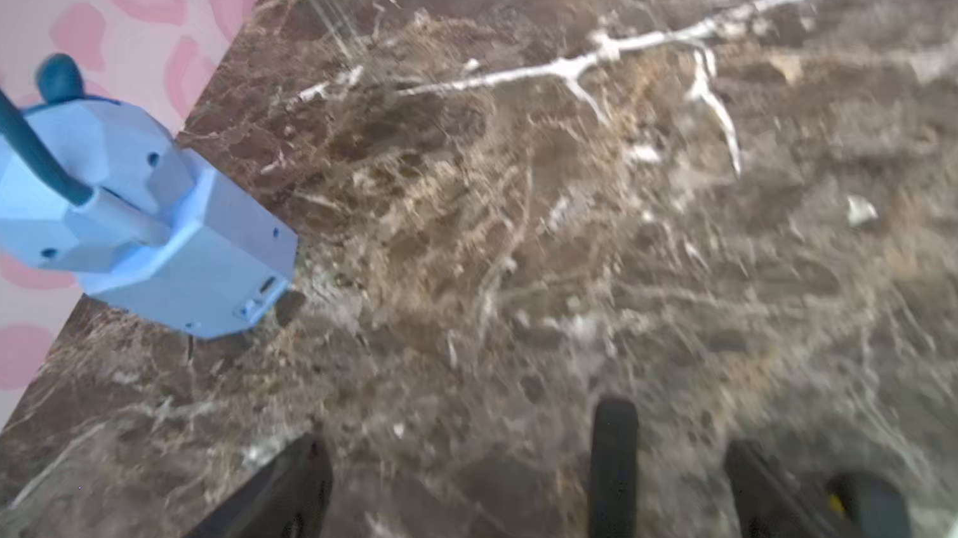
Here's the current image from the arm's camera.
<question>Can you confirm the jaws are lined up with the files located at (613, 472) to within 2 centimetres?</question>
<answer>No</answer>
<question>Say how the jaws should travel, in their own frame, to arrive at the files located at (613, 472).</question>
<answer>Right by 2.9 centimetres, then down by 4.2 centimetres, then forward by 2.6 centimetres</answer>
